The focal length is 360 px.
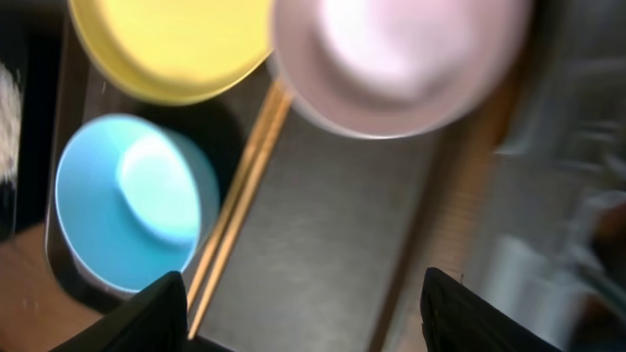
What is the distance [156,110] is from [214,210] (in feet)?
0.296

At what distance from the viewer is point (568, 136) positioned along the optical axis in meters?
0.197

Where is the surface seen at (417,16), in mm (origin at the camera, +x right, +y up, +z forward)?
(60, 92, 205)

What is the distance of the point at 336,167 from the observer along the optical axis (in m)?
0.235

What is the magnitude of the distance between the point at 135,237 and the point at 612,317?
320mm

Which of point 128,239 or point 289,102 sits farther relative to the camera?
point 128,239

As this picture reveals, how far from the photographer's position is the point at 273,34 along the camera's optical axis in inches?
7.31

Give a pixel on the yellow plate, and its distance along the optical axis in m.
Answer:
(169,32), 0.249 m

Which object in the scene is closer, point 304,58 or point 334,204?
point 304,58

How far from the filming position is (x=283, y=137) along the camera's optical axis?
241mm

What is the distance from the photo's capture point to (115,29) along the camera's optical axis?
10.15 inches

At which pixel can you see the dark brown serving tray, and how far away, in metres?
[322, 217], 0.242 metres

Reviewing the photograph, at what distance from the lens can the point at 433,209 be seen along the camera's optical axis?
222mm

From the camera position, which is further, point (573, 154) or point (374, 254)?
point (374, 254)

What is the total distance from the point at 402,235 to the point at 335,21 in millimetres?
140

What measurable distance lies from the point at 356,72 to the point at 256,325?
0.196 meters

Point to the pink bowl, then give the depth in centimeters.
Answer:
[398, 43], 21.2 centimeters

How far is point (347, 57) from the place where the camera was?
0.221 metres

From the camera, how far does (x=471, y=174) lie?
0.213m

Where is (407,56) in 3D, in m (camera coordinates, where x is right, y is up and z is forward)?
(0.056, 0.072, 0.213)
